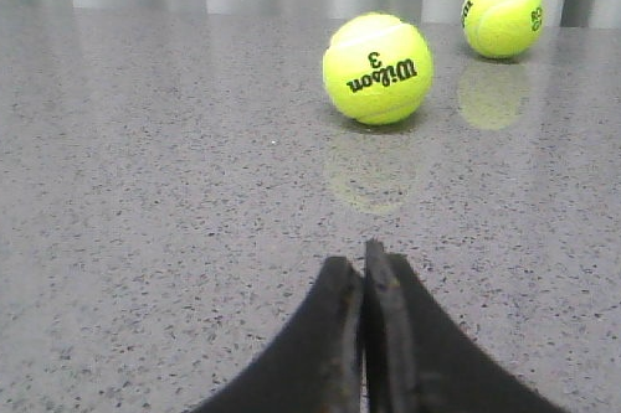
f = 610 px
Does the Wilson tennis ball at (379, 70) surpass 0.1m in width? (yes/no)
no
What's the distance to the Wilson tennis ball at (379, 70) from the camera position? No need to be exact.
Estimated at 35cm.
